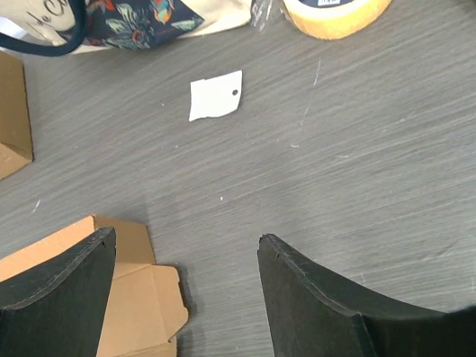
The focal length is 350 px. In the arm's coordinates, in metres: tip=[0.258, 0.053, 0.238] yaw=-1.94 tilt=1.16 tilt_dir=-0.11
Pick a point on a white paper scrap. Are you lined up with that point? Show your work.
White paper scrap: at (215, 96)
Where the gripper would land if lowered straight down: (305, 259)
Gap right in the image ≈ -0.089 m
Gap up in the image ≈ 0.189 m
Image right, in the arm's axes = (cos(yaw), sin(yaw)) = (cos(-1.94), sin(-1.94)) = (-0.361, -0.933)
Image up, in the arm's axes = (-sin(yaw), cos(yaw)) = (0.933, -0.361)
Move = gap right × image right + gap up × image up = -0.089 × (-0.361, -0.933) + 0.189 × (0.933, -0.361) = (0.208, 0.015) m
Target = tip + move = (0.258, 0.053) + (0.208, 0.015) = (0.466, 0.068) m
Distance to move = √(0.208² + 0.015²) = 0.209 m
Lined up (within 0.02 m)? 0.209 ≥ 0.02, so no
